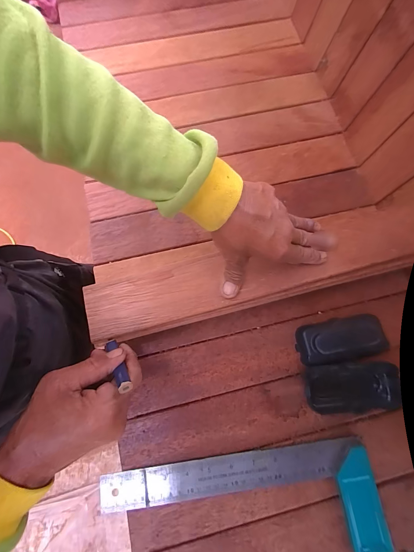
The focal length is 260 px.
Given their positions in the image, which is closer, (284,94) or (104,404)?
(104,404)

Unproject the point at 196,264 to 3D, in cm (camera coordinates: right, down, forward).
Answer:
(-1.2, -1.3, 30.5)

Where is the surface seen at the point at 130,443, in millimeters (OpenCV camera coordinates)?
(-89, 196, 307)

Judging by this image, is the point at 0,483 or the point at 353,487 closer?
the point at 0,483

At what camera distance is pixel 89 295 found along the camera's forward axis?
0.965ft

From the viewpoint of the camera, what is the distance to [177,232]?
0.378 m

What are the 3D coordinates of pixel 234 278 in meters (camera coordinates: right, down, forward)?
(0.030, 0.002, 0.285)

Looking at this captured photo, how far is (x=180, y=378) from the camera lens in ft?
1.071

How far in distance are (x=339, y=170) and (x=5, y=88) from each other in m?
0.418

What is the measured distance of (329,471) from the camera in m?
0.293

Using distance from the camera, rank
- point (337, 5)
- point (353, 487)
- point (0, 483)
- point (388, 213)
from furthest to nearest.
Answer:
point (337, 5) > point (388, 213) > point (353, 487) > point (0, 483)

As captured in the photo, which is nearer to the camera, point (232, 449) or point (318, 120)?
point (232, 449)

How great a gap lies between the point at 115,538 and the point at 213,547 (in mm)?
1025

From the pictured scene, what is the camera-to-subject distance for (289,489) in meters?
0.295

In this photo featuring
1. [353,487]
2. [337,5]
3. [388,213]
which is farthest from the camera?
[337,5]

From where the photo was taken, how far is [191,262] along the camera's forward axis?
306mm

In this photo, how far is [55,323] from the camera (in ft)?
1.194

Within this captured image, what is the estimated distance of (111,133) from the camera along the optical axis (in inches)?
6.93

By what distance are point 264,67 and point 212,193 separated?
415 mm

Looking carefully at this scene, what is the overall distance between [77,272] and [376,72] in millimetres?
568

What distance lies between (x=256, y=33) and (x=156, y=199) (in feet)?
1.623

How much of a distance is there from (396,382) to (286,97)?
17.96 inches

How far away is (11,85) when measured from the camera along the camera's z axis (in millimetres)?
155
